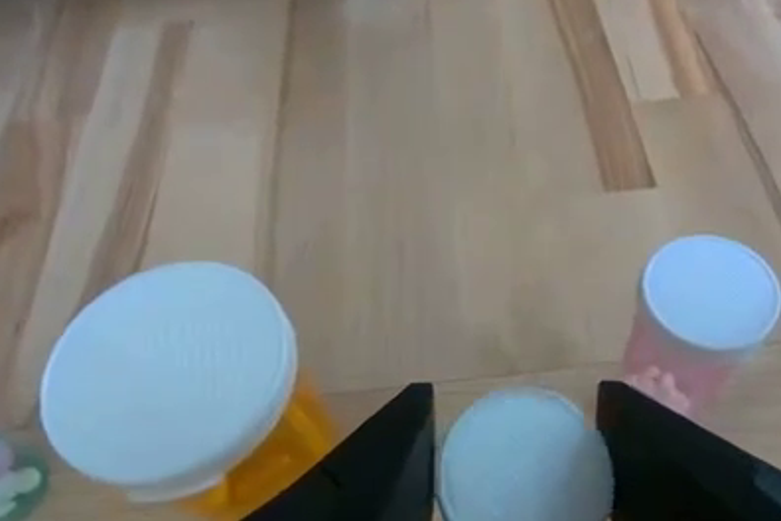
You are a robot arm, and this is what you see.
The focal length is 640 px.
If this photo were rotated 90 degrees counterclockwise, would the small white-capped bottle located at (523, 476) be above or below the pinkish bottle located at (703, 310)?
below
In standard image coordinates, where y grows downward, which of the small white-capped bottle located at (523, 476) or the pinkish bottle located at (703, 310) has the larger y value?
the small white-capped bottle
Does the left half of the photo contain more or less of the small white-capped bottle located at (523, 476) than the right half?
less
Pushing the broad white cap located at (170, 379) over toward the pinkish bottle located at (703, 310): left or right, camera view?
right
